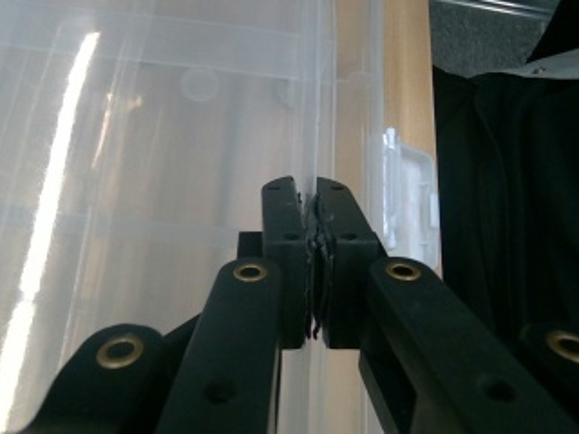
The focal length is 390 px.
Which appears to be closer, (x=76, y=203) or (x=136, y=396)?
(x=136, y=396)

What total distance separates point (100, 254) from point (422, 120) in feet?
0.852

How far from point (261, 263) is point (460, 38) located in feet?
4.160

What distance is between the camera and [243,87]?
0.234m

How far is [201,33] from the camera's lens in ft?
0.789

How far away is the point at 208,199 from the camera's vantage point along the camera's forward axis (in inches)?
8.43

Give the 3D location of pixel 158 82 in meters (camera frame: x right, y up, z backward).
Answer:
(-0.077, 0.079, -0.228)

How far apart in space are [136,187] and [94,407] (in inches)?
6.96

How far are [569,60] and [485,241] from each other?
0.206 m

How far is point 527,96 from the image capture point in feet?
1.174

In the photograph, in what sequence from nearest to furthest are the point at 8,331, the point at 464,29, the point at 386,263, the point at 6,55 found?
1. the point at 386,263
2. the point at 8,331
3. the point at 6,55
4. the point at 464,29

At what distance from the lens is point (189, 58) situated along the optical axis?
23.4 centimetres

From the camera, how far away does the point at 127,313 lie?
0.624 feet

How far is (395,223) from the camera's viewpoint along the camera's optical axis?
0.220m

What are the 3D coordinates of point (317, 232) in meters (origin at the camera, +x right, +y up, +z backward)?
(0.007, -0.004, -0.097)

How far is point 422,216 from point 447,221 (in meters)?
0.108

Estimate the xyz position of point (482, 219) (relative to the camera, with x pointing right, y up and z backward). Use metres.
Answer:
(0.152, -0.002, -0.316)

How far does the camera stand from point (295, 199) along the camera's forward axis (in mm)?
111

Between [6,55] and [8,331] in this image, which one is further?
[6,55]

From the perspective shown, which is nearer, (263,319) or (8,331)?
(263,319)

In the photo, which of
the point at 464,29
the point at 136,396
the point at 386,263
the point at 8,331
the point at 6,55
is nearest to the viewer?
the point at 136,396

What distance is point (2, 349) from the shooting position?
179mm

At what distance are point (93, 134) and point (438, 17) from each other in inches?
47.33
